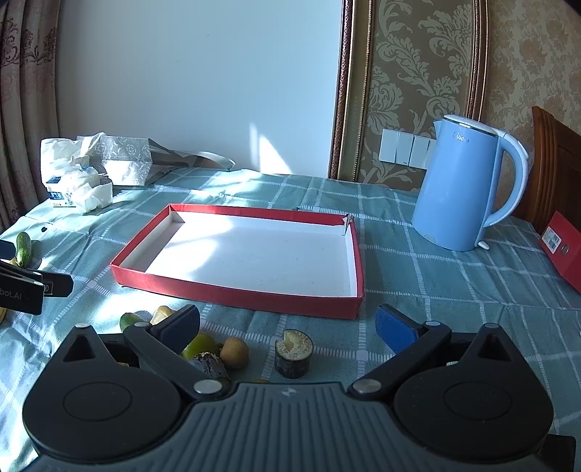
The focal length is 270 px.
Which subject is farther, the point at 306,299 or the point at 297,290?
the point at 297,290

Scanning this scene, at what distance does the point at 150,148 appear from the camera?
1.823ft

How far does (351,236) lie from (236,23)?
28.18 inches

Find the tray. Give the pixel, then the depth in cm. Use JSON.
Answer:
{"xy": [232, 290], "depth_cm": 28.6}

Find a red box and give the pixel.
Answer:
(560,250)

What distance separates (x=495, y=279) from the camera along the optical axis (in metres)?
0.362

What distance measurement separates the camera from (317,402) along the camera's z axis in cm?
5.2

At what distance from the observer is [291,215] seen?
443 mm

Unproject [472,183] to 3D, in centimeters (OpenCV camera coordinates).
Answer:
(31.5, -10.0, 38.0)

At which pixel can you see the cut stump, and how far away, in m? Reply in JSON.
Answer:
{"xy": [293, 352], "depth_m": 0.226}

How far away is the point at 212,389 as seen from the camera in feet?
0.180

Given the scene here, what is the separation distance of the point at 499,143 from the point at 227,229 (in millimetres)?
489

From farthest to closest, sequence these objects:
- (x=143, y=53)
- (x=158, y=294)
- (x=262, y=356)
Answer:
1. (x=143, y=53)
2. (x=158, y=294)
3. (x=262, y=356)

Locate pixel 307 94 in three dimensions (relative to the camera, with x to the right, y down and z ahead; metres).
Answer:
(0.057, -0.417, 0.691)

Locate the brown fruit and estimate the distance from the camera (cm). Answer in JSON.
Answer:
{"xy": [235, 352], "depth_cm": 23.0}

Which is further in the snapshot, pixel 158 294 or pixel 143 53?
pixel 143 53

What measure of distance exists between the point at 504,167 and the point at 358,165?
0.484 meters

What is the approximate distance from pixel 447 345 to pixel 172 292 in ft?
0.982

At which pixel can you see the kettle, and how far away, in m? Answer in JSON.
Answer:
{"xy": [463, 185], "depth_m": 0.390}

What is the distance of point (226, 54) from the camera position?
2.183 feet

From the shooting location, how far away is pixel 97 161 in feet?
1.865

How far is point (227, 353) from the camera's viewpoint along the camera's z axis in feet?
0.752
